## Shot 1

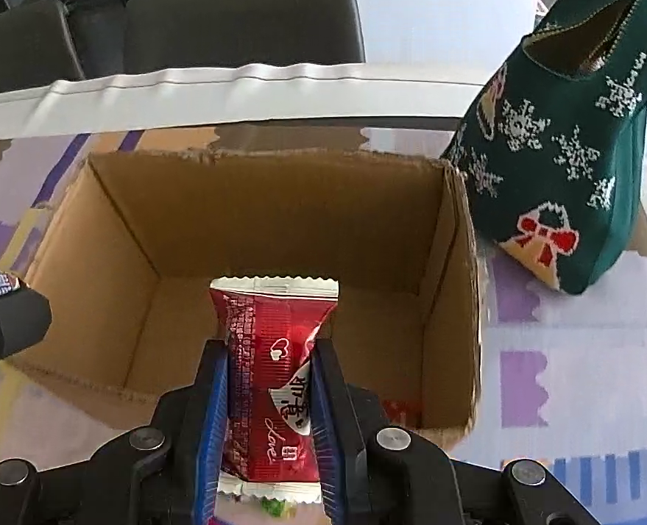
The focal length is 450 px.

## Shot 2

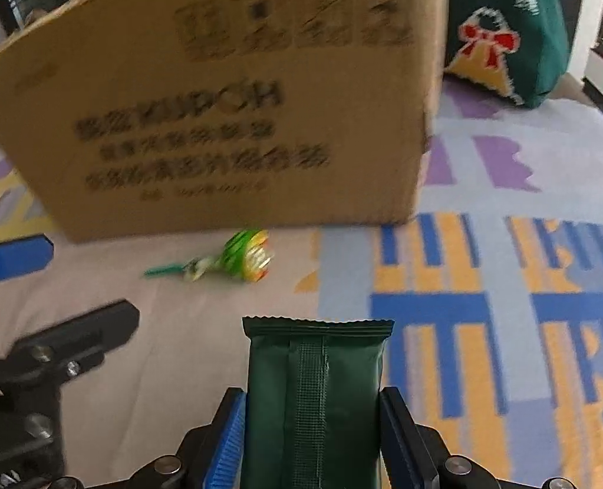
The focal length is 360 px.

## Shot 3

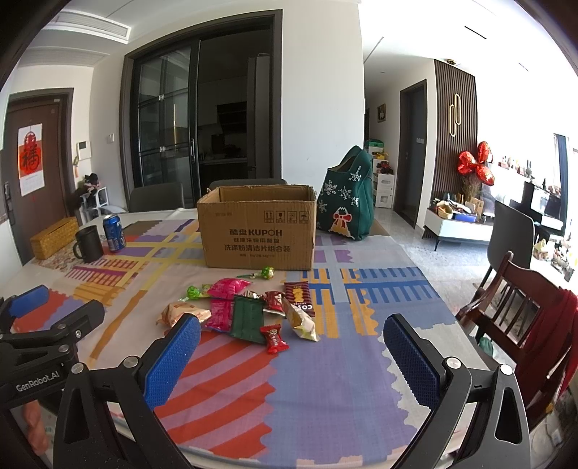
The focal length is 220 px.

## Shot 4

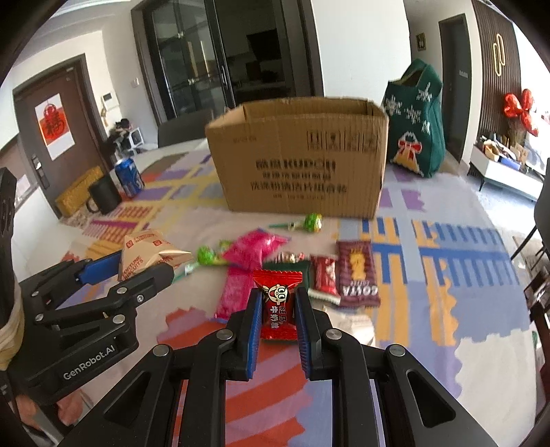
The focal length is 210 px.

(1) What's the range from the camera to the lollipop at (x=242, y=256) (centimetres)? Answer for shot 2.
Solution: 17.2
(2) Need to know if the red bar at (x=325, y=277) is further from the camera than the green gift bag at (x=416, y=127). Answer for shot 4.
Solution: No
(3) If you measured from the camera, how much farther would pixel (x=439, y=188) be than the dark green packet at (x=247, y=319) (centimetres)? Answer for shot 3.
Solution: 189.4
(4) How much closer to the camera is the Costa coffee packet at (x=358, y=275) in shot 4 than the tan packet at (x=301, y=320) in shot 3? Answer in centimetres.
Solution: 4.7
